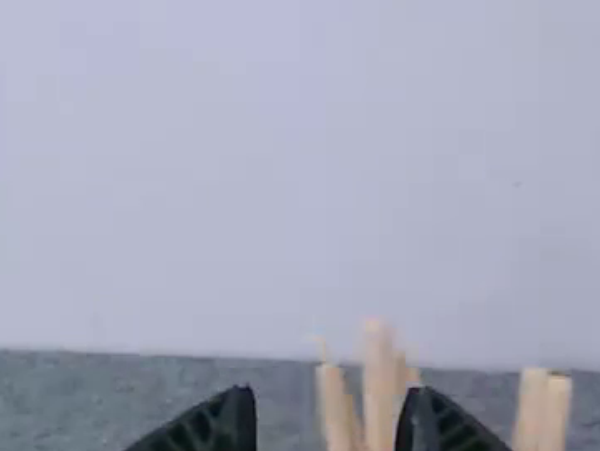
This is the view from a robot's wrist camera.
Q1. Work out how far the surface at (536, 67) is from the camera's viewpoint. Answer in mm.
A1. approximately 341 mm

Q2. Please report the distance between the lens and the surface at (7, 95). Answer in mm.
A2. approximately 382 mm

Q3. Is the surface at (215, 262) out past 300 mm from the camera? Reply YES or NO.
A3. YES

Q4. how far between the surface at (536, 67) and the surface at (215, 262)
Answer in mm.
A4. approximately 197 mm

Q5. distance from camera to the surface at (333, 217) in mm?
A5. approximately 395 mm

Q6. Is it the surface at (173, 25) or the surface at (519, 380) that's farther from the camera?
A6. the surface at (519, 380)

